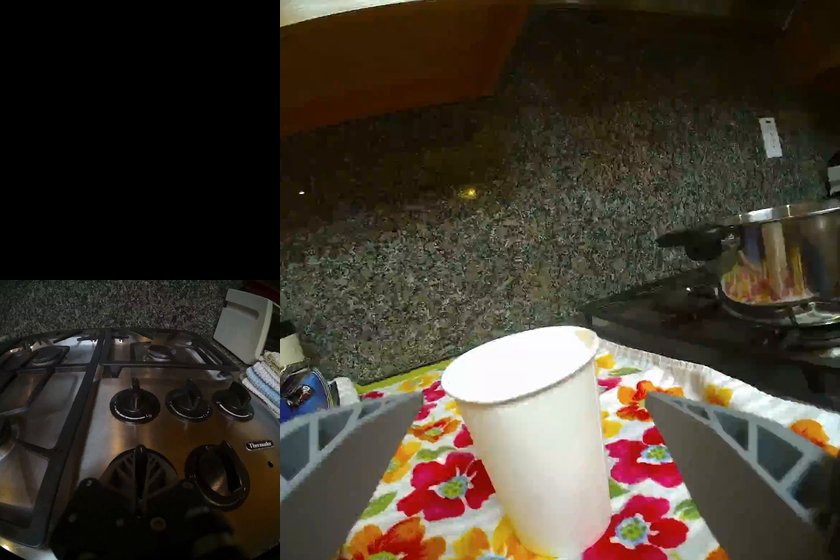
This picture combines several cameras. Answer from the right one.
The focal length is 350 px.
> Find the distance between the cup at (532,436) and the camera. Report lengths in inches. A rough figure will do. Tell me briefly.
Approximately 6 inches.
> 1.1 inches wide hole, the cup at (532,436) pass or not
No
